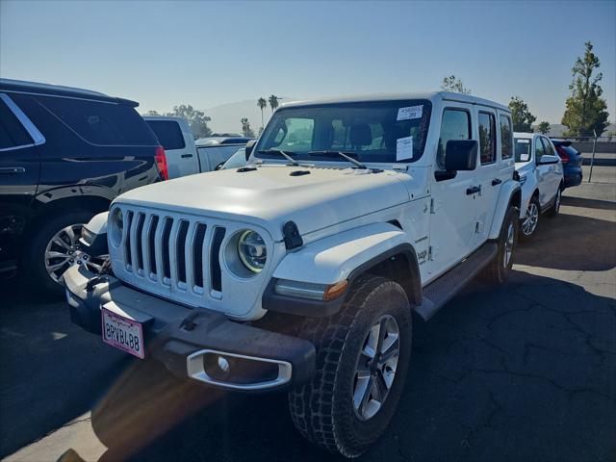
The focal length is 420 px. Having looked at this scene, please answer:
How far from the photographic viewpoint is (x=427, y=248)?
3.12 metres

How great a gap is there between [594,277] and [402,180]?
12.7 feet

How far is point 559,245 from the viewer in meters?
6.84

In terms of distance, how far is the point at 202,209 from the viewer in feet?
6.93

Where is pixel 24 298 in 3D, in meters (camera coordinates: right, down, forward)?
(-3.00, 0.72, 4.42)

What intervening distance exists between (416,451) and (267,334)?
1.19 meters

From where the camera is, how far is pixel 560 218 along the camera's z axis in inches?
359

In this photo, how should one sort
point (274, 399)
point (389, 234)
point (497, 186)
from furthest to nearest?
point (497, 186), point (274, 399), point (389, 234)

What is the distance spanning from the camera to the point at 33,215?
3.94 metres

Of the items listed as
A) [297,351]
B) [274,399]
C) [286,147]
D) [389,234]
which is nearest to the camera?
[297,351]

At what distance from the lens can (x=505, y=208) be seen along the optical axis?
15.0ft

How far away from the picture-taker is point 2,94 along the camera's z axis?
393 centimetres

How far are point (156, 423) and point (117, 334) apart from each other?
29.3 inches

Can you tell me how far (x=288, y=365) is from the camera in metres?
1.73

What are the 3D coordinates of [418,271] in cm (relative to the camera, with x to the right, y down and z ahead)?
(69, 26, 260)

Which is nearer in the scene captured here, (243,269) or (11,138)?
(243,269)

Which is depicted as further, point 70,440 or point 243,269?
point 70,440

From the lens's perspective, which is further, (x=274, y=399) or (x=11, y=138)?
(x=11, y=138)

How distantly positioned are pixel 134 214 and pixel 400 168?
1829 mm

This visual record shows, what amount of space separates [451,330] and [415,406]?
124 centimetres

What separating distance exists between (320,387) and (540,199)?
22.7 feet

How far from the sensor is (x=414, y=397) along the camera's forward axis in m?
2.78

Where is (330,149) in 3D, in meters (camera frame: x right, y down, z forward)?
(0.18, -0.66, 3.37)
